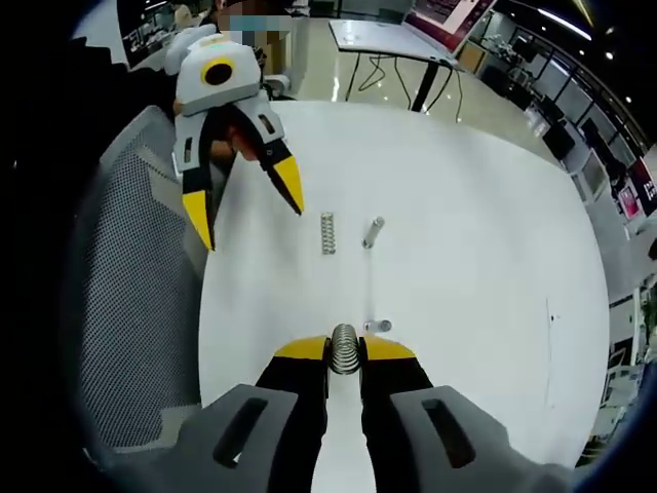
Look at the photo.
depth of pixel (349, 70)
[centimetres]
200.2

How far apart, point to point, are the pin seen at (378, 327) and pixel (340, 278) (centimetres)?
8.4

